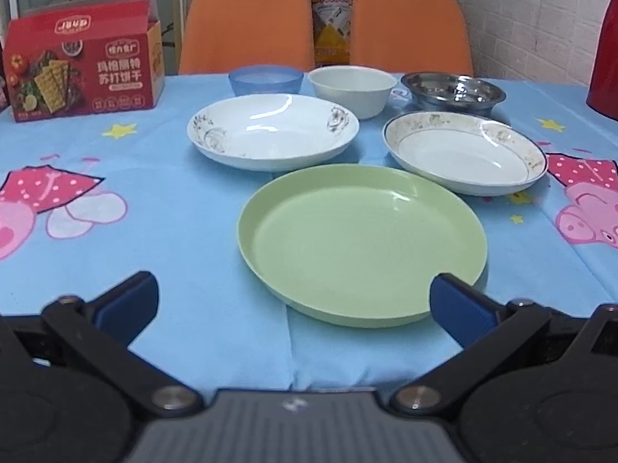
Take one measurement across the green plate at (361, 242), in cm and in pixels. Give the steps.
Physical size ≈ 17.5 cm
Opposite edges: (237, 235), (487, 257)
Size in the image = √((487 - 237)² + (257 - 235)²) = 251 px
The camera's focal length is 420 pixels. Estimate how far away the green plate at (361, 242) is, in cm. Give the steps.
Distance from the camera = focal length · physical size / size in the image = 420 · 17.5 / 251 = 29.3 cm
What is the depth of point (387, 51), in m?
1.112
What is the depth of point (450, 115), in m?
0.472
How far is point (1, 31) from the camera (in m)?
1.452
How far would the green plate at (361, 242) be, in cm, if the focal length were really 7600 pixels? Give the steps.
Distance from the camera = focal length · physical size / size in the image = 7600 · 17.5 / 251 = 529.9 cm
